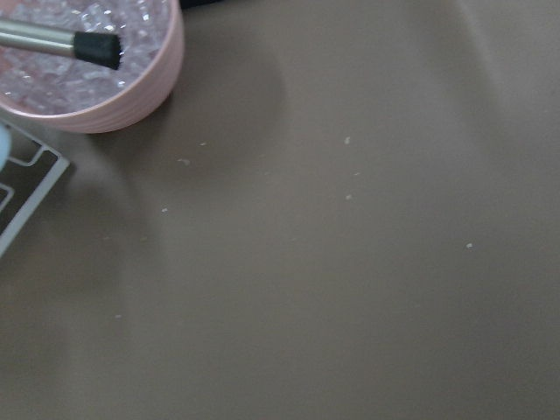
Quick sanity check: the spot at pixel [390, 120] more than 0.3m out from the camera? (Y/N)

Y

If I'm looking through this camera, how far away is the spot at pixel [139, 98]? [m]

about 0.354m

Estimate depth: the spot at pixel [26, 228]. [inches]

about 16.4in

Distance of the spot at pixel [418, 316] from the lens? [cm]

about 35.2cm

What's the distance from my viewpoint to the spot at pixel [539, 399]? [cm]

about 32.5cm

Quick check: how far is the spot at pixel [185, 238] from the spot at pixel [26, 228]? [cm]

about 17.0cm

